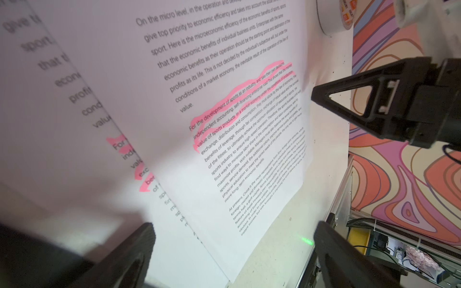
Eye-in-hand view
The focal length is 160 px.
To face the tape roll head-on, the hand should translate 5.1 inches to the right and 5.2 inches up.
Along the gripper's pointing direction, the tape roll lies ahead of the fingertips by 7.0 inches.
